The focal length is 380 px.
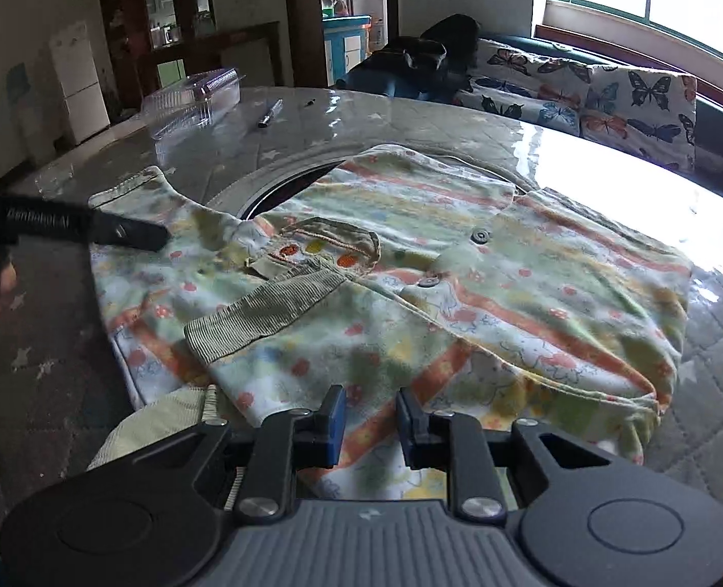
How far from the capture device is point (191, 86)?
476 millimetres

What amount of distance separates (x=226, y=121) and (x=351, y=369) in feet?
1.721

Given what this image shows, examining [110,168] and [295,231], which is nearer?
[295,231]

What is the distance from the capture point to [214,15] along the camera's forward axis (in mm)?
2349

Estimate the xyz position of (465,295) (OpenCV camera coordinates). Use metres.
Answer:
(0.064, 0.001, 0.227)

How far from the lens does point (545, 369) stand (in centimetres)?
17.8

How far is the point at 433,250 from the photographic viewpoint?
0.873ft

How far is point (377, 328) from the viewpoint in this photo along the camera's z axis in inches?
7.33

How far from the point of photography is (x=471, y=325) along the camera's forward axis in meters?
0.208

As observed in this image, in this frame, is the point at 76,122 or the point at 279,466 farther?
the point at 76,122

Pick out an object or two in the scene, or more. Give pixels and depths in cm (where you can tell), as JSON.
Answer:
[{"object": "patterned cardigan", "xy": [420, 277], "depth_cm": 24.3}, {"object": "glossy round table", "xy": [716, 410]}]

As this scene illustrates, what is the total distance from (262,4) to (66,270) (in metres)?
2.837

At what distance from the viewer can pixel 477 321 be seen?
21.1 cm

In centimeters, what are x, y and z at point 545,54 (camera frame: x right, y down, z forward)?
(89.3, -118.4, 143.4)

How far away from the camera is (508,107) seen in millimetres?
1435

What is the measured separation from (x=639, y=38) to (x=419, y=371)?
268.7 centimetres

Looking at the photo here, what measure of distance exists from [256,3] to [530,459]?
10.300 ft

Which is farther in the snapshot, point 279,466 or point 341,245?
point 341,245
